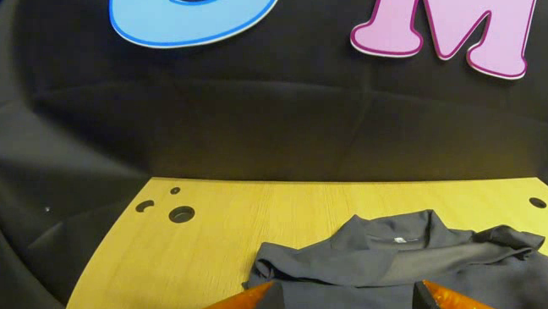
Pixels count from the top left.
As the crow flies, the dark grey collared garment at (392,279) to the wooden table at (318,212) is 8 inches.
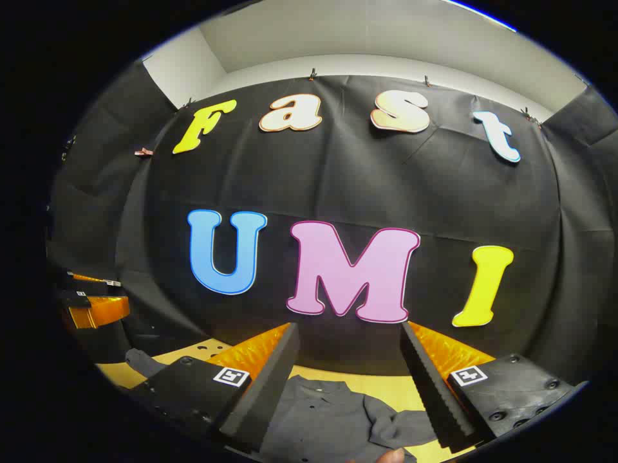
As the crow flies, pixel (476,251) to pixel (499,256) is 4 inches.
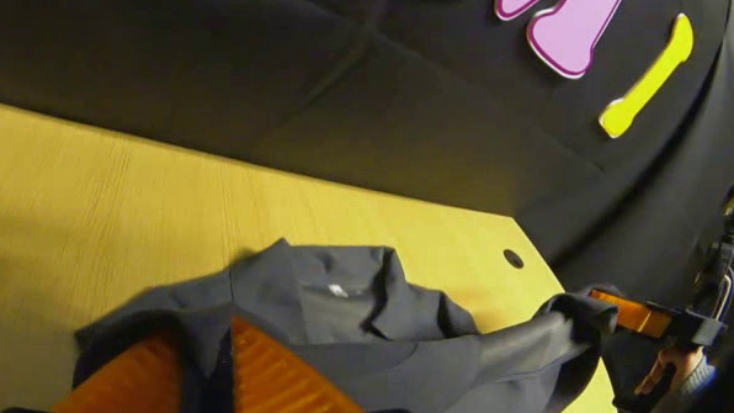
As the crow flies, pixel (131,57) to pixel (479,146) is 18 inches.
